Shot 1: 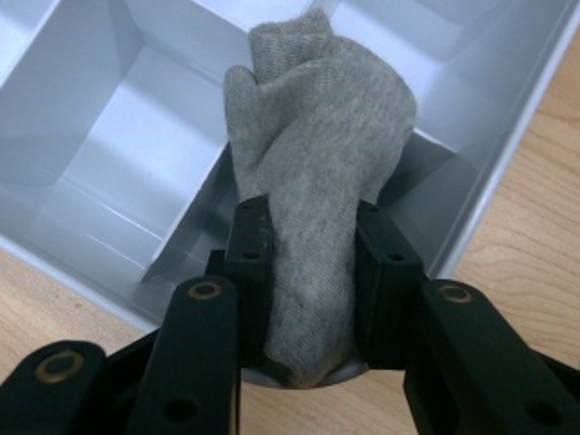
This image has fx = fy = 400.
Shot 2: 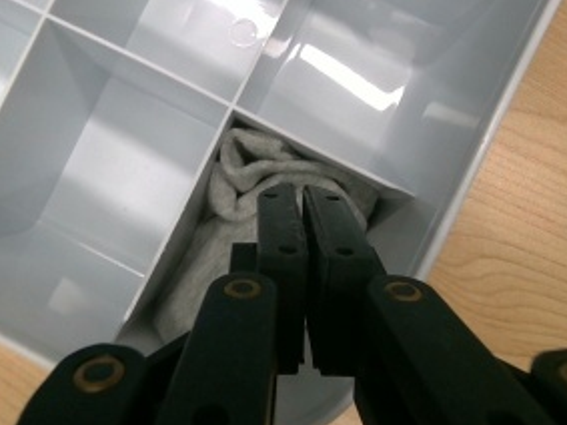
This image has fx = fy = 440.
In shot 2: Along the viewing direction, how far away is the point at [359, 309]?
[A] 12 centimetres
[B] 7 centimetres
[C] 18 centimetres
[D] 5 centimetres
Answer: B
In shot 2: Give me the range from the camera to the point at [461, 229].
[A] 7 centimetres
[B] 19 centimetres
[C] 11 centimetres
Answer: B
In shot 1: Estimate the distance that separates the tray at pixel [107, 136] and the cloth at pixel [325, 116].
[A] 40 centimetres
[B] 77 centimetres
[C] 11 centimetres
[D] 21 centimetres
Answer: C
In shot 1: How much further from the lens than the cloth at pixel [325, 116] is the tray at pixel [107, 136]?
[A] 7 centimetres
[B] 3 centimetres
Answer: A
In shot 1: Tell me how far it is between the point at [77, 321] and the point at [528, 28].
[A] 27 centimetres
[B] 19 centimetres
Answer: B
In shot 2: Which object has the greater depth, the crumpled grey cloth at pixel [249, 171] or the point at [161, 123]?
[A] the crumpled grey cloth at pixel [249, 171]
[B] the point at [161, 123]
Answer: B
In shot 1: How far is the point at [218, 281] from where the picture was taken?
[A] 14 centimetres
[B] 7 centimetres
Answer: B
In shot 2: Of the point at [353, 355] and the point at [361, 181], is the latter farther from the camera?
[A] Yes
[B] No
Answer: A
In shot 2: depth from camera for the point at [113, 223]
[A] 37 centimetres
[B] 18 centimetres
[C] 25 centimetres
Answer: B
